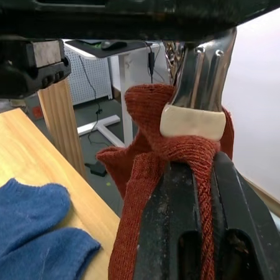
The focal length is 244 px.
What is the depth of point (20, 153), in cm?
37.9
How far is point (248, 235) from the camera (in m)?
0.058
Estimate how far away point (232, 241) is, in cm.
5.9
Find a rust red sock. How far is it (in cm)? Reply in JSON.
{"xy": [141, 190], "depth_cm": 9.8}
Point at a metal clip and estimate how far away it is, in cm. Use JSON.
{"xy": [196, 87], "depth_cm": 7.7}
